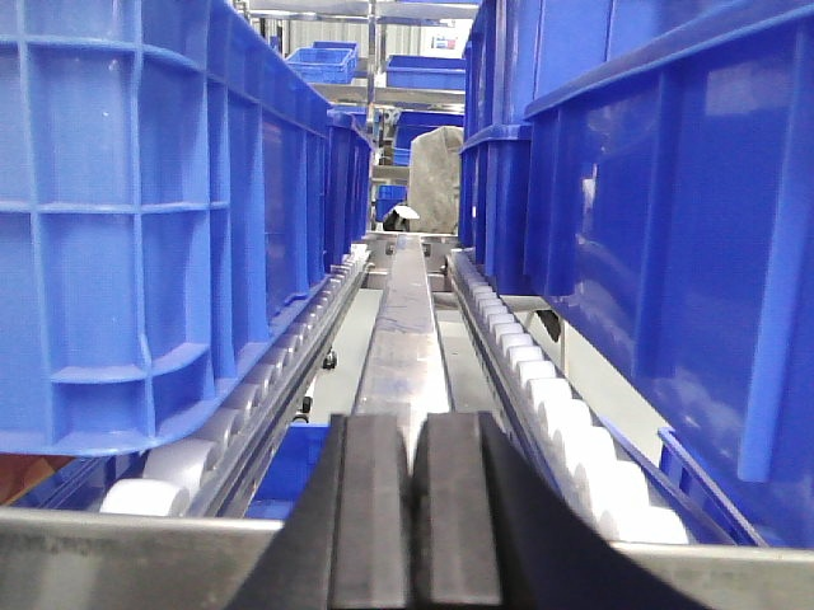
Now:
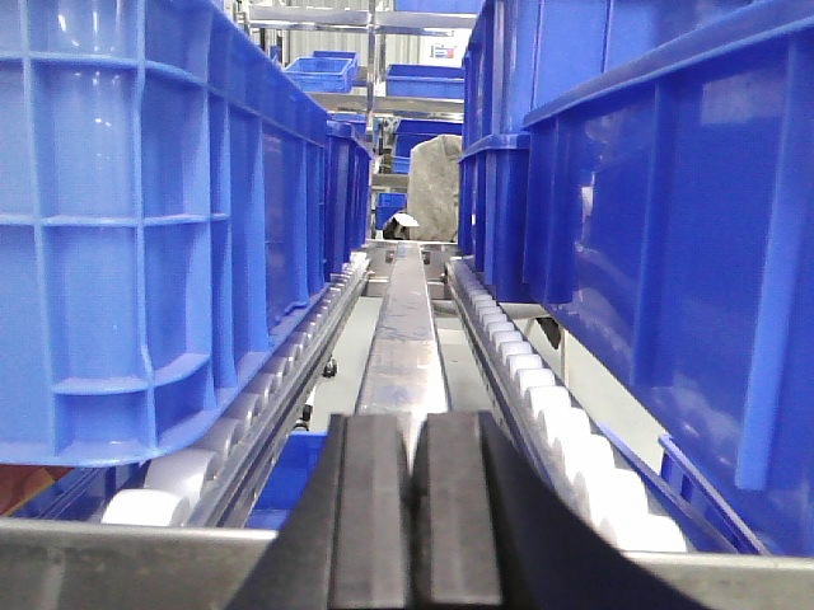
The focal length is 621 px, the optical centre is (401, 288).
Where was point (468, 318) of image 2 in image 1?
[469, 310]
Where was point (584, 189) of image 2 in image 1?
[586, 182]
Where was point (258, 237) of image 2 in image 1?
[258, 226]
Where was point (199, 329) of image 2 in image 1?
[198, 319]
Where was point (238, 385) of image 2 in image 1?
[237, 375]
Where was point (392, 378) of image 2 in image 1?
[392, 369]
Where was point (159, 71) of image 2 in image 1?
[157, 57]
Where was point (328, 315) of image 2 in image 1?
[328, 307]
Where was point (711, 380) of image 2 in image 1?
[713, 373]
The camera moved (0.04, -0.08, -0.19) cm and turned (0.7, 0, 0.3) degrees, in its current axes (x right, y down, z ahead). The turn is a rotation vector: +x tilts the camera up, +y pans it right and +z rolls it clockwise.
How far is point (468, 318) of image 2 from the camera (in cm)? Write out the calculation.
Match in image 1: (469, 310)
Lens distortion: small
With the camera's turn undone = (469, 310) rotated by (-0.7, 0, -0.3) degrees = (469, 317)
Disparity in x = 469 − 468 = 1 px, too small to triangulate
Depth by eye ≈ 61.9 cm
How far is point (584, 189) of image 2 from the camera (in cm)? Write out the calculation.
Match in image 1: (586, 182)
Lens distortion: small
With the camera's turn undone = (586, 182) rotated by (-0.7, 0, -0.3) degrees = (585, 189)
Disparity in x = 585 − 584 = 1 px, too small to triangulate
Depth by eye ≈ 41.8 cm
